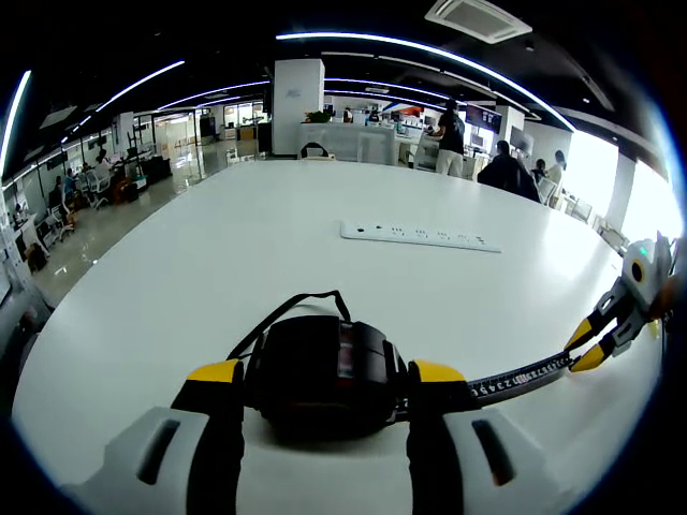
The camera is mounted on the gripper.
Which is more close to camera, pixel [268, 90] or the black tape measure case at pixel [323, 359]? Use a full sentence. Comparing pixel [268, 90] with the black tape measure case at pixel [323, 359], the nearer to the camera is the black tape measure case at pixel [323, 359].
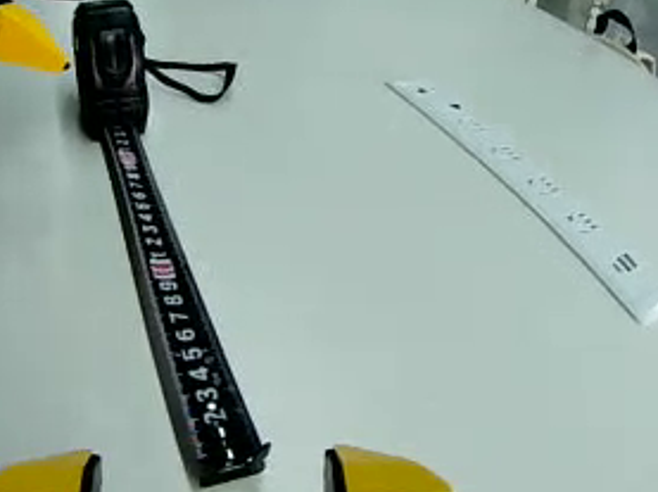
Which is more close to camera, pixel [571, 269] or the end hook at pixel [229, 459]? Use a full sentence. Comparing pixel [571, 269] with the end hook at pixel [229, 459], the nearer to the camera is the end hook at pixel [229, 459].
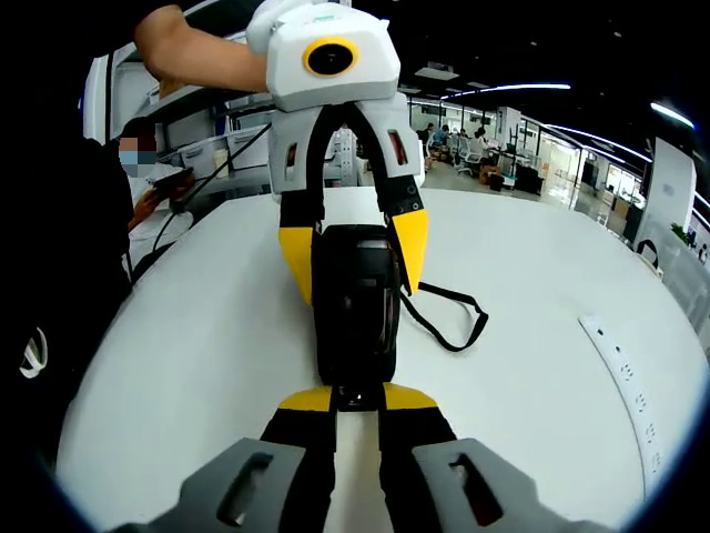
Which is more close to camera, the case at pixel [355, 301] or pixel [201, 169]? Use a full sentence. Comparing the case at pixel [355, 301] with pixel [201, 169], the nearer to the camera is the case at pixel [355, 301].
